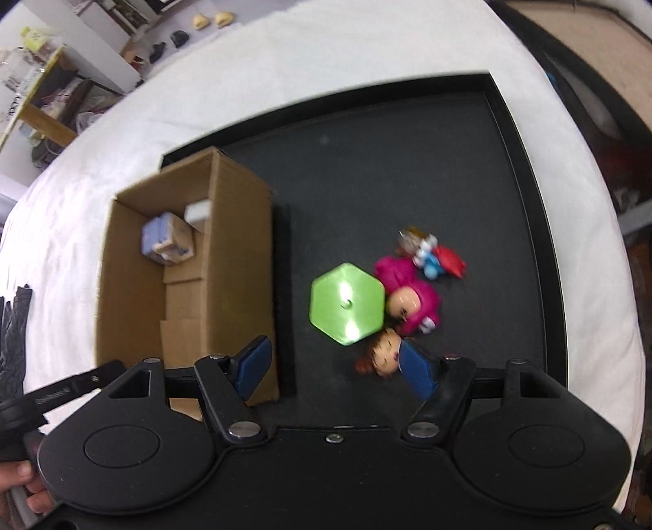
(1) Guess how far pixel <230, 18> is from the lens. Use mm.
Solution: ~1224 mm.
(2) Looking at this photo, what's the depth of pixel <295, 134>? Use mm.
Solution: ~312 mm.
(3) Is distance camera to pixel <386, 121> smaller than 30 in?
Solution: Yes.
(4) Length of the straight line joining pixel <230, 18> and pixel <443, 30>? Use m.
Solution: ~1.637 m.
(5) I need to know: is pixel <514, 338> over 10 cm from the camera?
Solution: Yes.
